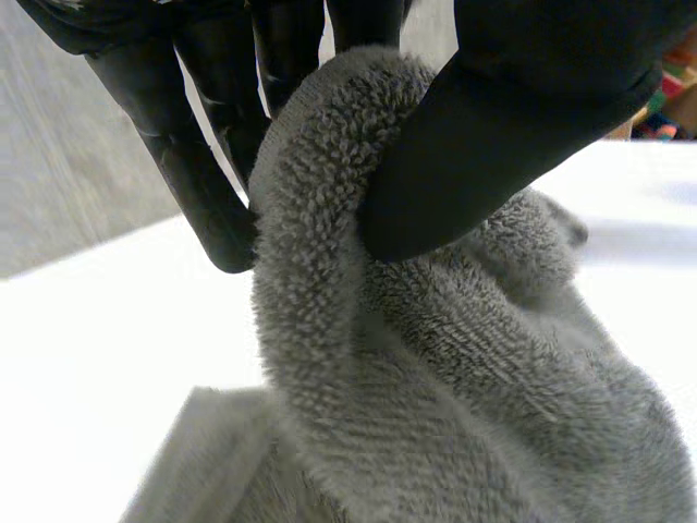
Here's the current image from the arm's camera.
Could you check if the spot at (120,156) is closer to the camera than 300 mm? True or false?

false

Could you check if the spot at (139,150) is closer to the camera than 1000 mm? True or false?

true

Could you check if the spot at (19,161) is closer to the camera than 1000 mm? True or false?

true

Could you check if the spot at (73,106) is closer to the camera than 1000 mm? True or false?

true

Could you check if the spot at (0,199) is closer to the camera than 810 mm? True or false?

true

